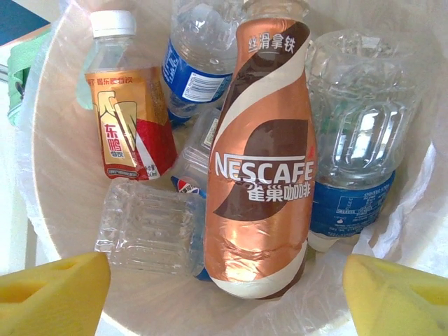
Query: Would the hand remain short of the orange-labelled bottle located at [130, 126] following a 0.3 meters forward move along its axis? Yes or no?
Result: no
Query: Left of the end effector or right of it, where's the orange-labelled bottle located at [130, 126]?
Result: left
